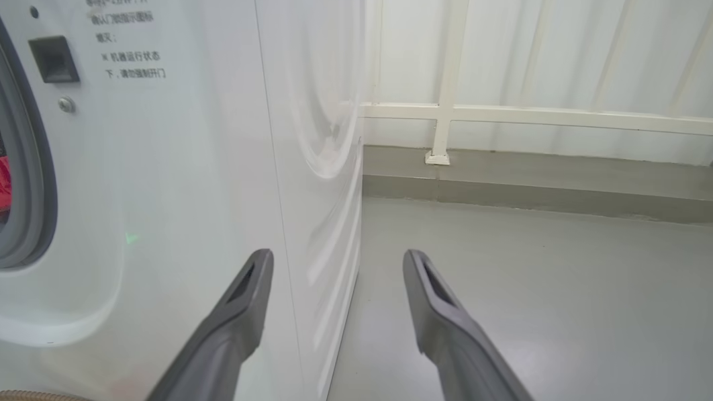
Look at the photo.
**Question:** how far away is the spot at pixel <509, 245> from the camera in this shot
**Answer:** It's 782 mm away.

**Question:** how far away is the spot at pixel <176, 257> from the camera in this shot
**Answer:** It's 167 mm away.

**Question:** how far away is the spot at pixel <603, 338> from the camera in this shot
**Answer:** It's 555 mm away.

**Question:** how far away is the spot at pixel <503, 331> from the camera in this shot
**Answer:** It's 566 mm away.

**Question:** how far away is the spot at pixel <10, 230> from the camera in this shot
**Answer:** It's 210 mm away.

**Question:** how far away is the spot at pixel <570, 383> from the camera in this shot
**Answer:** It's 486 mm away.

